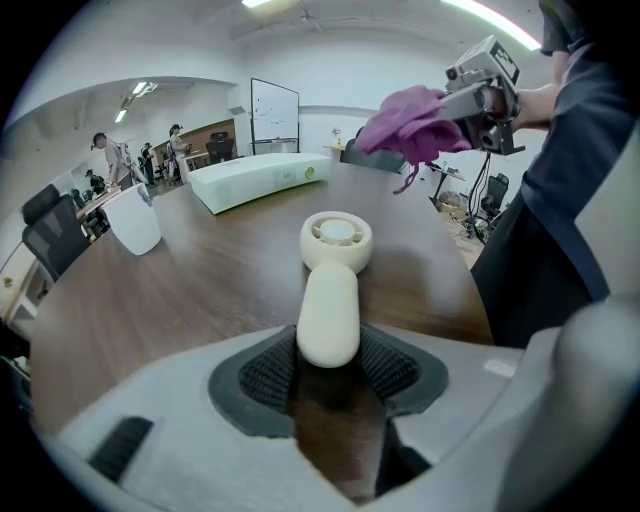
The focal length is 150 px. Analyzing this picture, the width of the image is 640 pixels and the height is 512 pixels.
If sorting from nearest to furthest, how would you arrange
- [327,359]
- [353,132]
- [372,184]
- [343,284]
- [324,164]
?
[327,359] < [343,284] < [324,164] < [372,184] < [353,132]

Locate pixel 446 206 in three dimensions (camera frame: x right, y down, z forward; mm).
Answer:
(2292, -874, 2336)

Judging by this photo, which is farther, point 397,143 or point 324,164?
point 324,164

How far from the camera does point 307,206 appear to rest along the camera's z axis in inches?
10.71

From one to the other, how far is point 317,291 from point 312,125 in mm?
3411

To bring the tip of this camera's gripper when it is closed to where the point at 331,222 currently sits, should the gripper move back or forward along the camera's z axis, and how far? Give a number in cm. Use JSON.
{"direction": "forward", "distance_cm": 2.3}

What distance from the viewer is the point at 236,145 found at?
2.756 meters

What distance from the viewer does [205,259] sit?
15.6 centimetres

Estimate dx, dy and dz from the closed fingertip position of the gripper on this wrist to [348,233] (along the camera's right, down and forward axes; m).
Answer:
(0.012, -0.070, 0.015)

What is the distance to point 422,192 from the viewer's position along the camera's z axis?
0.446 meters

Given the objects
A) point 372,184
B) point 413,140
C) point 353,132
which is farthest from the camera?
point 353,132

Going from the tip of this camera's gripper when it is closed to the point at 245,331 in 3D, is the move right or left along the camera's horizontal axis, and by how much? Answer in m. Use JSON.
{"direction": "left", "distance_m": 0.071}

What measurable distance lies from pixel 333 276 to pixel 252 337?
6.3 centimetres

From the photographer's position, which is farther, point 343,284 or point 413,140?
point 413,140

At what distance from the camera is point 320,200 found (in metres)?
0.297

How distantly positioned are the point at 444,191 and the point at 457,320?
3.360 metres

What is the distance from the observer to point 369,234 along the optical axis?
0.128 m

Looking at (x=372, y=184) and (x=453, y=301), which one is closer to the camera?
(x=453, y=301)

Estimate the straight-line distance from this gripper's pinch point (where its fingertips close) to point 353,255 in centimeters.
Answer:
5.4

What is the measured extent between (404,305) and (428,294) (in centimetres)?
3.6

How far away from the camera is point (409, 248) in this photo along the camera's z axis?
198 millimetres

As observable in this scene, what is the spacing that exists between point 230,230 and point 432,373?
256 mm

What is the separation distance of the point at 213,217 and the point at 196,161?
4770 mm

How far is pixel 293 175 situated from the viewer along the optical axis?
12.51 inches

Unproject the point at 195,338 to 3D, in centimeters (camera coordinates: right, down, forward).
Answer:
(-10.7, 7.1, 9.1)

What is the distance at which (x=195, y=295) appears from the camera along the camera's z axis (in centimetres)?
12.0

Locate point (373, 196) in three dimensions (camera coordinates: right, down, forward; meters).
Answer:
(0.117, -0.136, 0.343)
